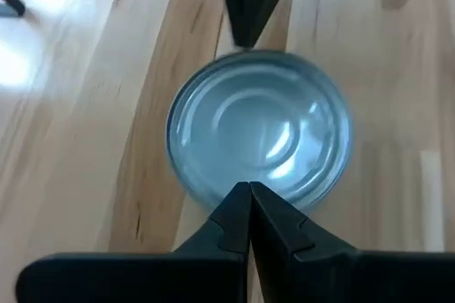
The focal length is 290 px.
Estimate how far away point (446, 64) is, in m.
0.17
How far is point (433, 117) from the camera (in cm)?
15.8
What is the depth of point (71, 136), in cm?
18.1
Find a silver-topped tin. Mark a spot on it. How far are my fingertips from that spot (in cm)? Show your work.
Where the fingertips would meet: at (252, 196), depth ~ 11.0 cm
Silver-topped tin: at (260, 121), depth ~ 13.4 cm
Forward = object depth - fingertip depth = 13.4 - 11.0 = 2.4 cm
Right of the fingertips ~ 0.6 cm
Down from the fingertips ~ -3.1 cm
Straight-line distance = sqrt(forward**2 + right**2 + down**2) = sqrt(2.4**2 + 0.6**2 + (-3.1)**2) = 4.0 cm
